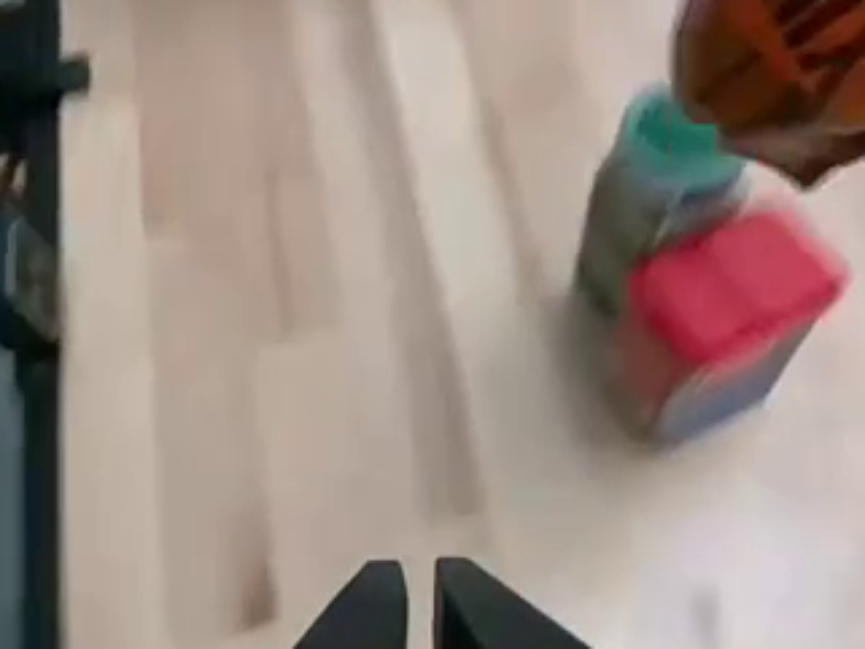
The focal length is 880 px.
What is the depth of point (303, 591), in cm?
36.2
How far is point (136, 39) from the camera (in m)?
0.504
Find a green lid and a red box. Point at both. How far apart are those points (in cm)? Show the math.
Green lid: at (669, 144), depth ≈ 29.5 cm
Red box: at (737, 289), depth ≈ 29.8 cm
Difference across the image ≈ 5.5 cm
Depth difference = 29.8 - 29.5 = 0.3 cm
Total distance = √(difference across the image² + depth difference²) = √(5.5² + 0.3²) = 5.5 cm
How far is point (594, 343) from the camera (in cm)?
38.7
